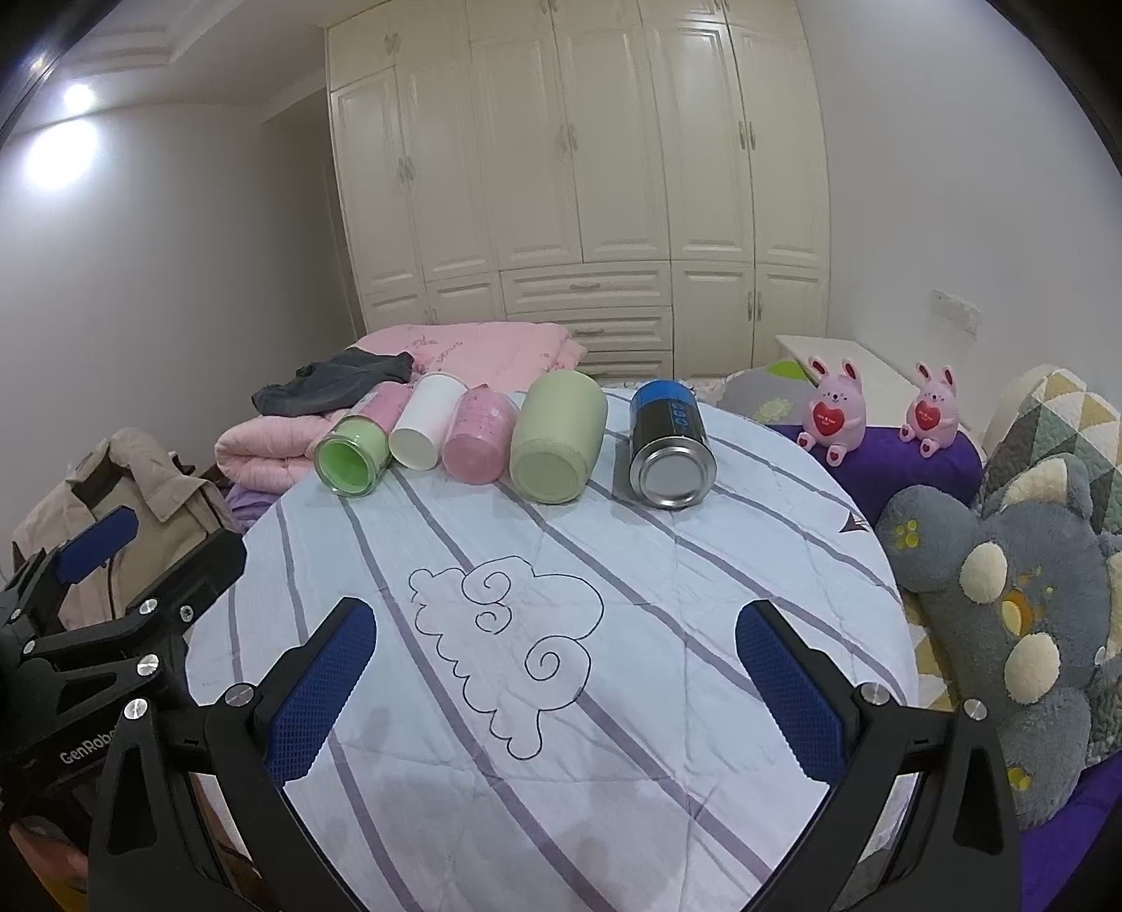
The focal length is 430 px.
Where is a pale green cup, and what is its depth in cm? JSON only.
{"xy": [559, 432], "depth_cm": 32.5}
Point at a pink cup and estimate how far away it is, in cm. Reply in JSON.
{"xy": [477, 447], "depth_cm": 35.8}
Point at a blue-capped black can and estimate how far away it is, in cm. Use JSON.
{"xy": [672, 457], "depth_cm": 29.7}
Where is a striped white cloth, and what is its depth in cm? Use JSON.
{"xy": [555, 729], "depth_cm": 18.6}
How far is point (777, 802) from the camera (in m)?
0.13
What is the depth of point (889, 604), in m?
0.21
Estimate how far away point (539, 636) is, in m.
0.24
